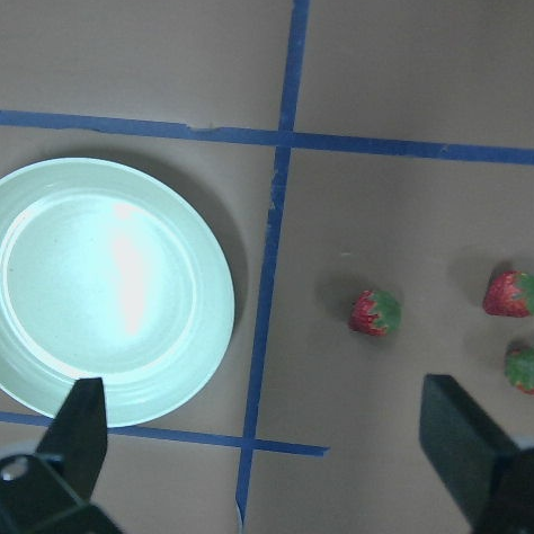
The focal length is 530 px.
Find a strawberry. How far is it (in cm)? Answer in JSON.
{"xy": [516, 294], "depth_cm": 32.9}
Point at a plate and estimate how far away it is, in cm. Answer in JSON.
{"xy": [86, 272], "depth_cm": 36.9}
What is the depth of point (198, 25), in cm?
31.7
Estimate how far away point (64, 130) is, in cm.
34.4
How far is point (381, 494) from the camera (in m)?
0.419
